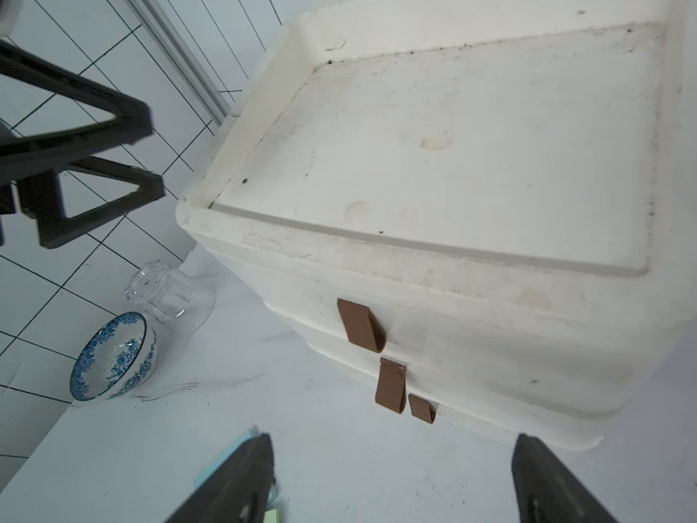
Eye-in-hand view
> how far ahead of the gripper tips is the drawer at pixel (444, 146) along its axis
13 centimetres
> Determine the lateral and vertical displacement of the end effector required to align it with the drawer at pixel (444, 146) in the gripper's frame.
right: 3 centimetres and up: 6 centimetres
